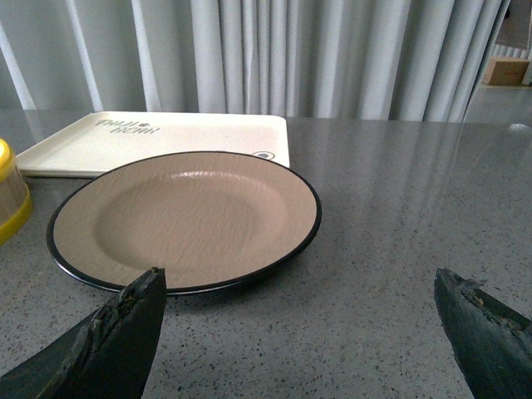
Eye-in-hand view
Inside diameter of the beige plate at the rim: 0.201 meters
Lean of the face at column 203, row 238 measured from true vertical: 78 degrees
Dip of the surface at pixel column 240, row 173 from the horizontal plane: 34 degrees
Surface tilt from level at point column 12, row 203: 89 degrees
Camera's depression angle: 29 degrees
